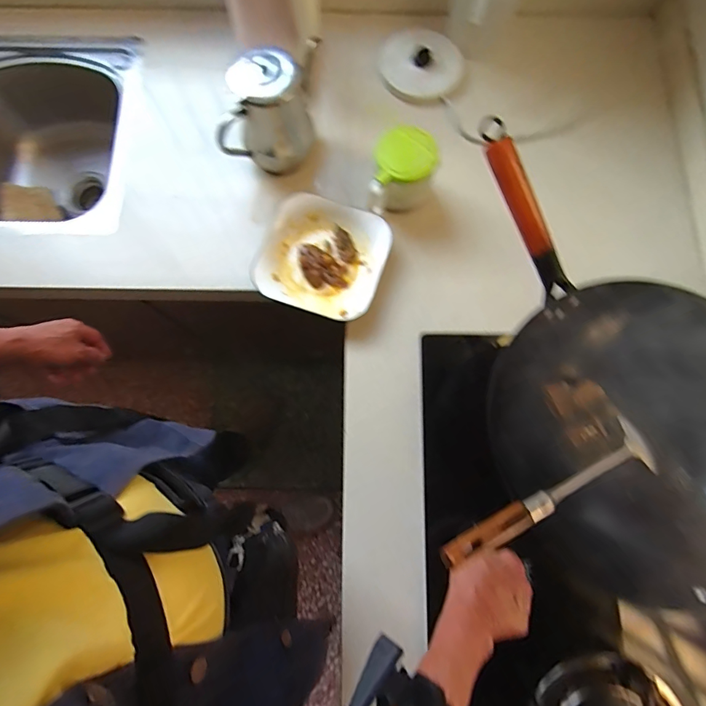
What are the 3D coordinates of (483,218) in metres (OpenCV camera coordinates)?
(0.222, -0.229, 0.687)

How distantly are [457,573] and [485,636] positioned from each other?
0.206ft

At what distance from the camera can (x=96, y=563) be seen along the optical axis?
0.261 m

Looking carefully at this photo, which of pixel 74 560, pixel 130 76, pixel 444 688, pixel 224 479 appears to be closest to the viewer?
pixel 74 560

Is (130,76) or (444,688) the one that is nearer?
(444,688)

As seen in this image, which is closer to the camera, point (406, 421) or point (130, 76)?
point (406, 421)

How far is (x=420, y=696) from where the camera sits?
368mm

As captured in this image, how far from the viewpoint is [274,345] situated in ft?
4.431

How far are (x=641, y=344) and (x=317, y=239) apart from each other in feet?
1.566

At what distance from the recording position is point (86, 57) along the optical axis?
0.782m

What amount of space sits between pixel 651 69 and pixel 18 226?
1160 millimetres

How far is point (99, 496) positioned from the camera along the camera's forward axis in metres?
0.309

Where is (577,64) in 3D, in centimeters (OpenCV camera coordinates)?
(40.9, -52.7, 74.0)

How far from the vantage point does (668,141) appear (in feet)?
2.271

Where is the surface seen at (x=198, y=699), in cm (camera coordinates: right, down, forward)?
(-11.3, 25.4, 29.7)

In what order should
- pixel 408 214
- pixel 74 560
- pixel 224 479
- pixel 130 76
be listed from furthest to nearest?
pixel 224 479
pixel 130 76
pixel 408 214
pixel 74 560

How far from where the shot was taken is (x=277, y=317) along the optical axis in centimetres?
131.7

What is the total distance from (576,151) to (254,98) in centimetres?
55.1

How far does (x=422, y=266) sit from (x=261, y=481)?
978 millimetres

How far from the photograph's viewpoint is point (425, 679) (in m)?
0.378

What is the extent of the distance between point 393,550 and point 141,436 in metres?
0.360

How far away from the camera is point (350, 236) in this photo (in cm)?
67.0
